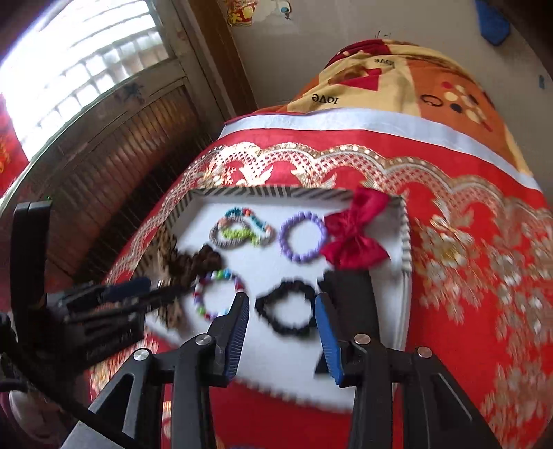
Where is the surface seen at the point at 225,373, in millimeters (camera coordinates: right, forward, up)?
(-18, 64, -45)

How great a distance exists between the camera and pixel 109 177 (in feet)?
1.259

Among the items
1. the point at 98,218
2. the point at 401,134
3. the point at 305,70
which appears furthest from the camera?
the point at 305,70

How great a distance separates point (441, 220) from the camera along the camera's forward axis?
0.221m

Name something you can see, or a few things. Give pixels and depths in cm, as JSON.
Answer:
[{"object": "black scrunchie", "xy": [289, 313], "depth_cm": 20.9}]

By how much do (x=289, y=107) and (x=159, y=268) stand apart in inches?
14.87

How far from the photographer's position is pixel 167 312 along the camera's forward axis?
216 millimetres

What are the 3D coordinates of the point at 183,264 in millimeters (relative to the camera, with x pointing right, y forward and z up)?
(-123, 257, -26)

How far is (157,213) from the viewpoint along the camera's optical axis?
0.395 metres

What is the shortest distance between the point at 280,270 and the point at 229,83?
2.263 ft

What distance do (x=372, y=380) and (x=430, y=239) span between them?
22.8 centimetres

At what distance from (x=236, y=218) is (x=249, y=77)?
643 mm

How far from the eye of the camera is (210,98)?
1.838ft

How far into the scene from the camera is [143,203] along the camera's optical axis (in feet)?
1.628

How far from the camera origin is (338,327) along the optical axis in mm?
85

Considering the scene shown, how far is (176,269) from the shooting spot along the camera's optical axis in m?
0.261

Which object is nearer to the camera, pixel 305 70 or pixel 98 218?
pixel 98 218

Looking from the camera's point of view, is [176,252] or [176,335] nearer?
[176,335]
